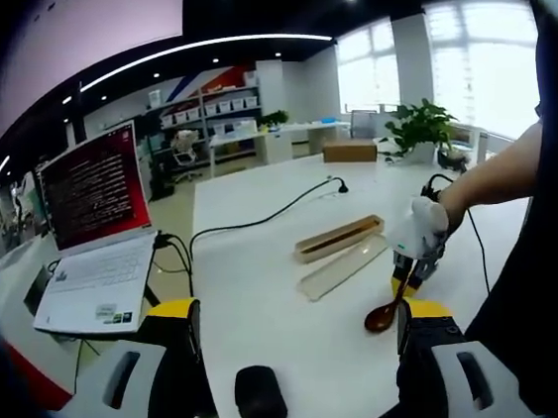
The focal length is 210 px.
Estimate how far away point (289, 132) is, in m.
3.028
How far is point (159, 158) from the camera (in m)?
3.782
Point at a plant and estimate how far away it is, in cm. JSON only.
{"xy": [423, 124], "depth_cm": 95.7}
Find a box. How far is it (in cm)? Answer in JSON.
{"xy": [341, 150], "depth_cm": 111.0}
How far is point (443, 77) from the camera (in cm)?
198.3
